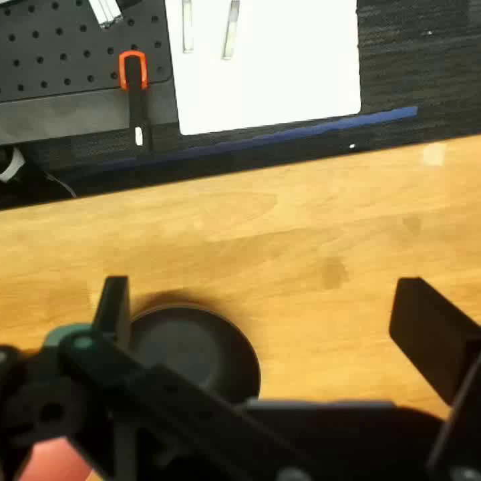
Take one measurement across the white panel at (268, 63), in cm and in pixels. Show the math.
True size ≈ 20.0 cm
Endpoints: (173, 67), (358, 61)
Size in pixels = √((358 − 173)² + (67 − 61)²) = 185 px
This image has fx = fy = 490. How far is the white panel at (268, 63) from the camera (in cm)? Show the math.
Distance from the camera = focal length × true size ÷ size in pixels = 490 × 20.0 ÷ 185 = 53.0 cm
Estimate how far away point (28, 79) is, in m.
0.530
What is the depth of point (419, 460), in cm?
8.2
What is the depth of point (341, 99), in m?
0.538
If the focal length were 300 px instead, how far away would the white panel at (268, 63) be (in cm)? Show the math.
Distance from the camera = focal length × true size ÷ size in pixels = 300 × 20.0 ÷ 185 = 32.4 cm
